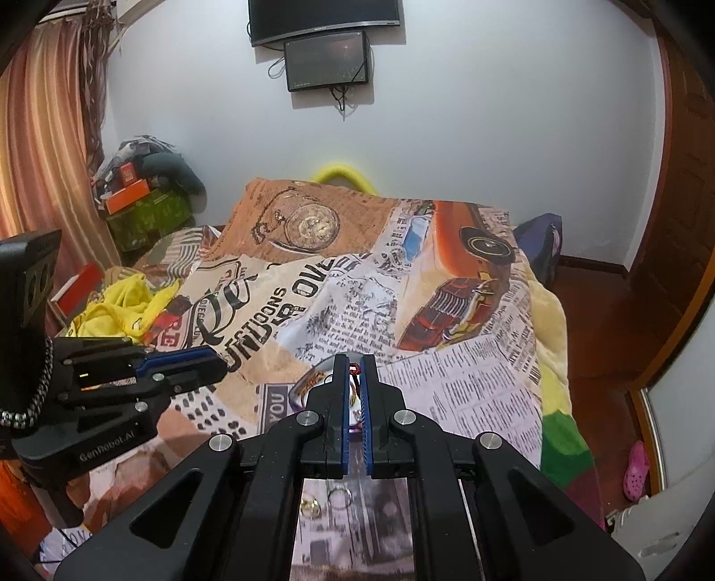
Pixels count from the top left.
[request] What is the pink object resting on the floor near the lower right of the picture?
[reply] A clog-style shoe
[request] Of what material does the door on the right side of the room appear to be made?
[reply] The door appears to be made of wood.
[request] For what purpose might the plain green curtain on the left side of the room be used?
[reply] The curtain is orange-brown and striped, not green.
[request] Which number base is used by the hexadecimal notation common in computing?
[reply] Base sixteen
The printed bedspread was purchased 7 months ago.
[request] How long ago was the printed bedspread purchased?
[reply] The printed bedspread was purchased 7 months ago.
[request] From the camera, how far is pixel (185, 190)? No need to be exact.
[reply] 1462 millimetres
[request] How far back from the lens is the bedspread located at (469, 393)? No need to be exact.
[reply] 281 millimetres
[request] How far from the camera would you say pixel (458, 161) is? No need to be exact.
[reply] 1210 millimetres
